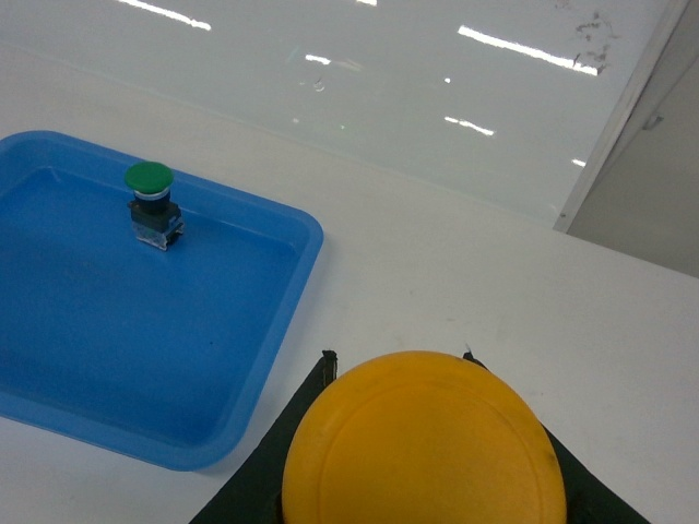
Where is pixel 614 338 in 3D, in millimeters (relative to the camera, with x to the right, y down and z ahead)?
(275, 69, 465)

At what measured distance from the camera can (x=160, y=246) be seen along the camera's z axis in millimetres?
399

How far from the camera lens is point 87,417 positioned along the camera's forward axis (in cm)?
30.0

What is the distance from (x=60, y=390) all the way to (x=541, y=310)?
438mm

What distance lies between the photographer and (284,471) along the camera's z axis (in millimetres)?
64

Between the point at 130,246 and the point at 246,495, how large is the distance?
0.394 metres

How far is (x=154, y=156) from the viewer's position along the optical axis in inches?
19.27

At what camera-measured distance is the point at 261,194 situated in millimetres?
487

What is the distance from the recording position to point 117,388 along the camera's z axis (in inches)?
12.48

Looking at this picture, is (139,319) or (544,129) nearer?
(139,319)

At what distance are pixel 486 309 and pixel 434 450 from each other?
407 millimetres

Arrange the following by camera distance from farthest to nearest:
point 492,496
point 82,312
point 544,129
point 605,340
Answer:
point 544,129, point 605,340, point 82,312, point 492,496

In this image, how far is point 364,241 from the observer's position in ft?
1.552

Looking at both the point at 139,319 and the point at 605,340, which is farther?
the point at 605,340

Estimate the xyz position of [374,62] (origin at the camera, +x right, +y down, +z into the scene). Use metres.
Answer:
(0.021, -0.256, 0.525)

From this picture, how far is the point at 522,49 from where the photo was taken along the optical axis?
502 mm

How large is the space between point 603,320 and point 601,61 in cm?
29.8
